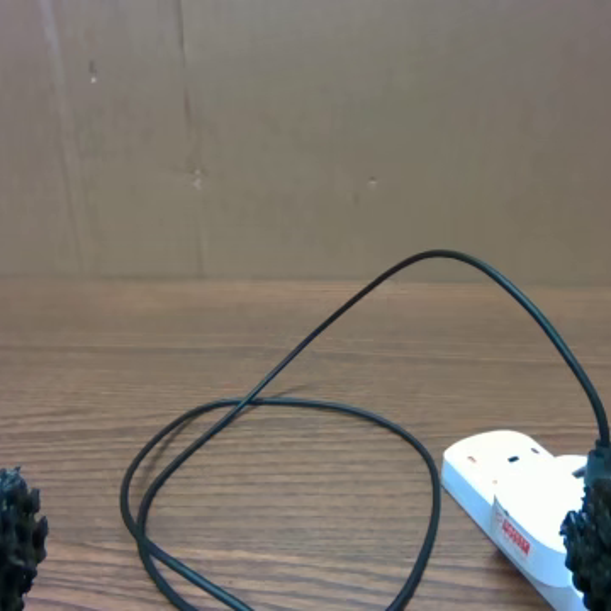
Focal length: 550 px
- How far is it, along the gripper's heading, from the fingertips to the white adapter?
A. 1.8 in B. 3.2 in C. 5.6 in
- C. 5.6 in
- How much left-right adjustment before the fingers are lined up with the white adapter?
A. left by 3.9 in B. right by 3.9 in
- B. right by 3.9 in
